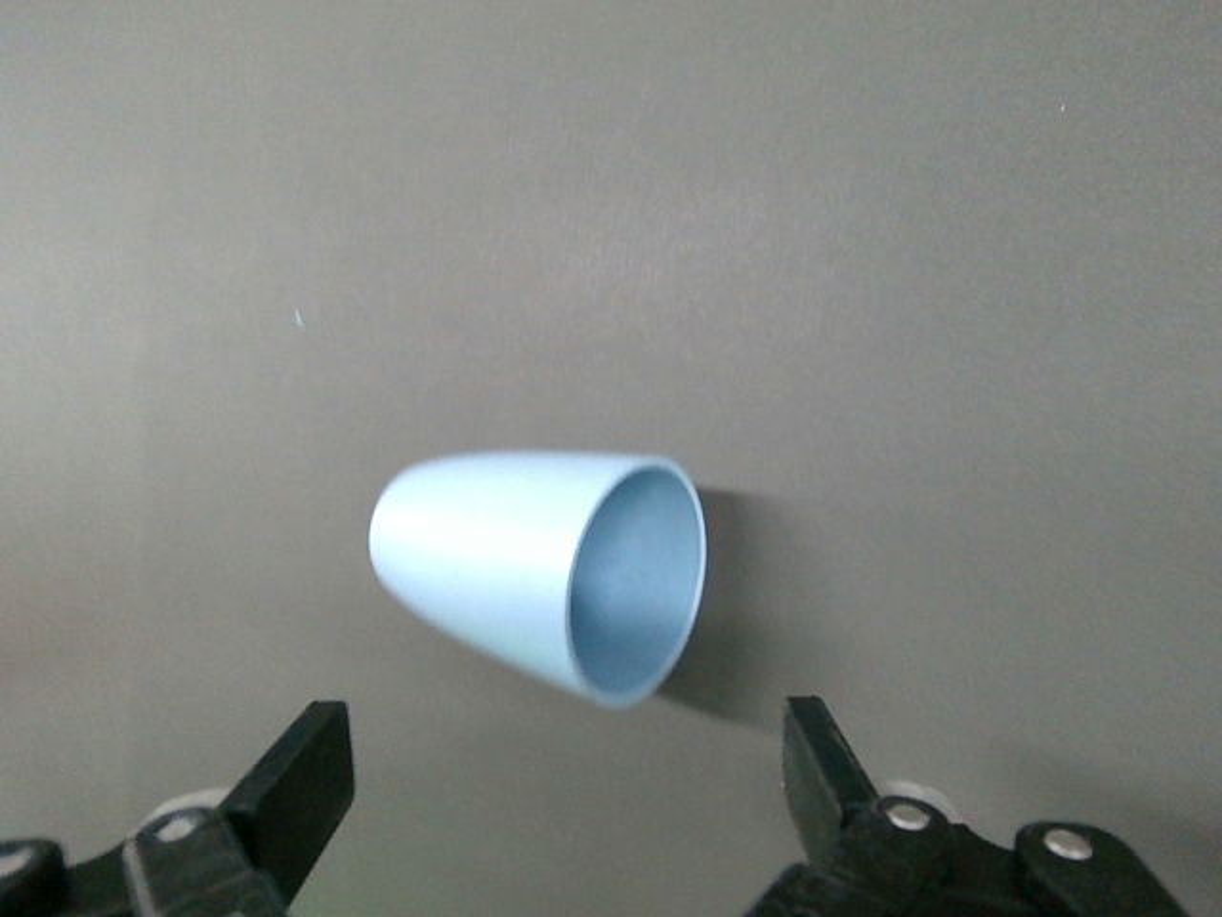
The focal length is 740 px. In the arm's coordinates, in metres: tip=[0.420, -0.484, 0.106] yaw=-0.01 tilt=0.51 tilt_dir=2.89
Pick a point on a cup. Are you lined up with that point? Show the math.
Cup: pixel (558, 562)
Where the gripper would land: (740, 648)
Gap right in the image ≈ -0.023 m
Gap up in the image ≈ 0.037 m
Image right, in the arm's axes = (cos(yaw), sin(yaw)) = (cos(-0.01), sin(-0.01)) = (1.000, -0.010)
Image up, in the arm's axes = (-sin(yaw), cos(yaw)) = (0.010, 1.000)
Move = gap right × image right + gap up × image up = -0.023 × (1.000, -0.010) + 0.037 × (0.010, 1.000) = (-0.023, 0.037) m
Target = tip + move = (0.420, -0.484) + (-0.023, 0.037) = (0.397, -0.447) m
Distance to move = √((-0.023)² + 0.037²) = 0.044 m
Lined up (within 0.02 m)? 0.044 ≥ 0.02, so no
